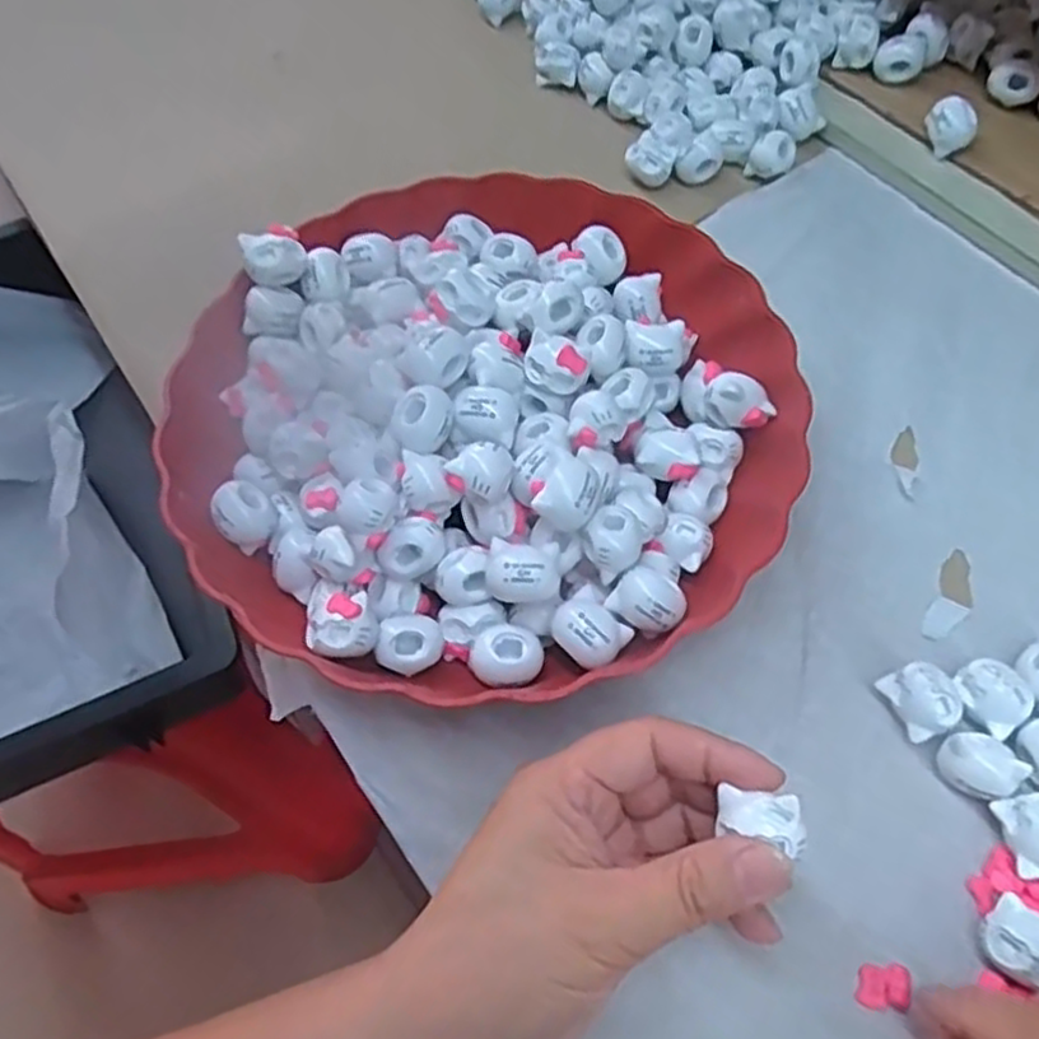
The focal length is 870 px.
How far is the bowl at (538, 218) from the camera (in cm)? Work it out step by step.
Endpoints: (154, 447), (810, 447)
Real size ≈ 26.3 cm
Size in pixels = 810 - 154 = 656 px
Distance from the camera = focal length × real size / size in pixels = 870 × 26.3 / 656 = 34.9 cm
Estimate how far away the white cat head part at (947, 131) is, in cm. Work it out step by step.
Endpoints: (947, 96), (947, 158)
Real size ≈ 3.2 cm
Size in pixels = 158 - 96 = 62 px
Distance from the camera = focal length × real size / size in pixels = 870 × 3.2 / 62 = 44.9 cm
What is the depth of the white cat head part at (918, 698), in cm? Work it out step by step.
Endpoints: (902, 667), (946, 733)
Real size ≈ 2.8 cm
Size in pixels = √((946 - 902)² + (733 - 667)²) = 79 px
Distance from the camera = focal length × real size / size in pixels = 870 × 2.8 / 79 = 30.8 cm
